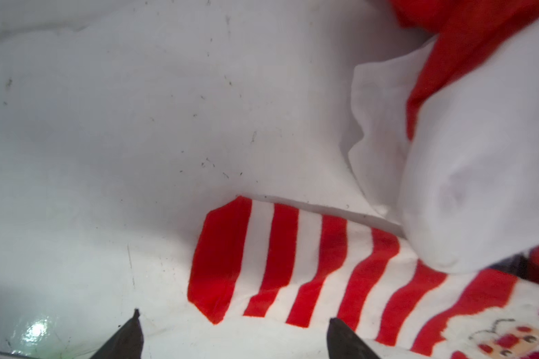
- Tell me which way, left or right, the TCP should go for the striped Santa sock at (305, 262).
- right
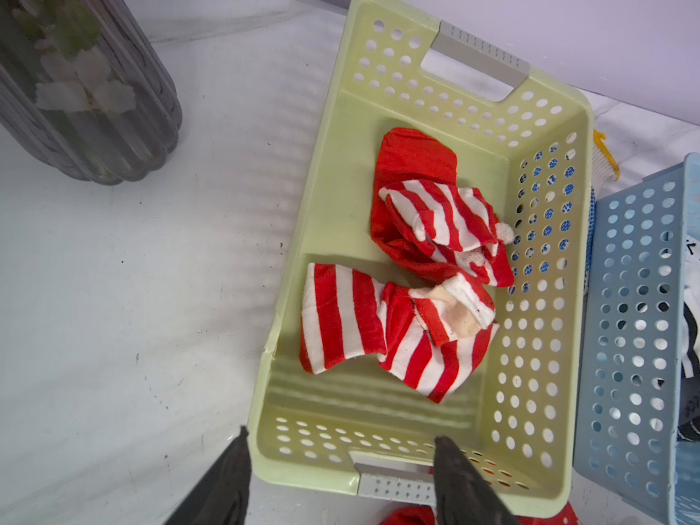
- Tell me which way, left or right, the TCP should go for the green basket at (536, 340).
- right
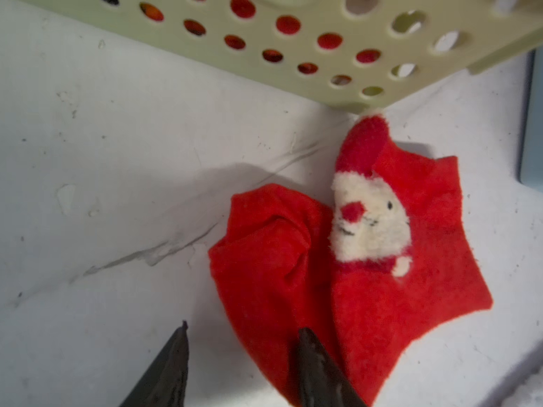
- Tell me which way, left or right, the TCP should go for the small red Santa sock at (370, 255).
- right
